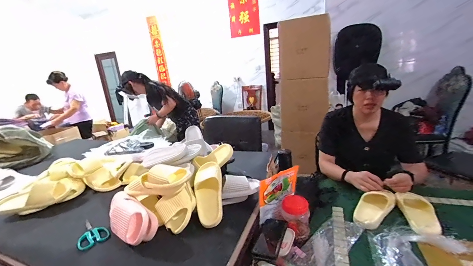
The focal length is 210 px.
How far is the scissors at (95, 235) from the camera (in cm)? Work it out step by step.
Edge pixels: (89, 221), (78, 249)
Actual size across the view ≈ 10.2 cm
Size in pixels = √((89 - 78)² + (249 - 221)²) = 30 px
Depth = focal length × actual size / size in pixels = 210 × 10.2 / 30 = 71.4 cm
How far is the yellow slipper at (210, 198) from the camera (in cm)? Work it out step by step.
Edge pixels: (207, 162), (209, 228)
Actual size across the view ≈ 23.3 cm
Size in pixels = √((209 - 207)² + (228 - 162)²) = 66 px
Depth = focal length × actual size / size in pixels = 210 × 23.3 / 66 = 74.1 cm
